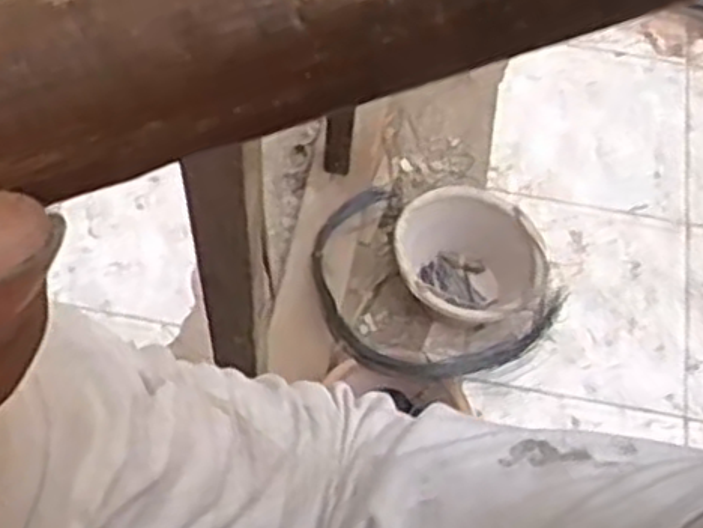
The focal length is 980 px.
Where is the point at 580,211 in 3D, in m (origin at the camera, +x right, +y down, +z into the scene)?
(0.441, -0.102, 1.881)

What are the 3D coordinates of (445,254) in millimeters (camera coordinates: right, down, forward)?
(170, -17, 1772)

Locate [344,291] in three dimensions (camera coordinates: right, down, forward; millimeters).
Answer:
(-12, 48, 1734)

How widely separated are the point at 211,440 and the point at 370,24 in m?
0.234

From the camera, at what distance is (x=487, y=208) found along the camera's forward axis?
170.3cm

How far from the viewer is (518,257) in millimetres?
1710

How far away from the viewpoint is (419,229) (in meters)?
1.770

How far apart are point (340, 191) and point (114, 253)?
42.6 centimetres

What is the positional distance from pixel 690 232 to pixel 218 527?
172.7cm

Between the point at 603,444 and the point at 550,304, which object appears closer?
the point at 603,444

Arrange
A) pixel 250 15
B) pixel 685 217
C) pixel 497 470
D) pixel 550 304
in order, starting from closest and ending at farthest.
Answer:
pixel 250 15 → pixel 497 470 → pixel 550 304 → pixel 685 217

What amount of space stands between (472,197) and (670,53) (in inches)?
27.13

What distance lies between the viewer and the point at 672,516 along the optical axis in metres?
0.289

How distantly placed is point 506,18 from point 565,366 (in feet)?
5.489

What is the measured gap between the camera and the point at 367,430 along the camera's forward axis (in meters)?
0.375

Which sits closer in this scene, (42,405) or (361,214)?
(42,405)

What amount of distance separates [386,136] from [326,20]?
1799mm

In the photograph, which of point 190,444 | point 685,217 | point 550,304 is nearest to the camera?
point 190,444

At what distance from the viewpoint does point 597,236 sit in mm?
1837

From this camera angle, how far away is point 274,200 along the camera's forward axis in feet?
6.072

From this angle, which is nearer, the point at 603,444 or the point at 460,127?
the point at 603,444

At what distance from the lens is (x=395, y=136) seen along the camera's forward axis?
1.891 metres

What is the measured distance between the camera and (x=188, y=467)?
0.300m
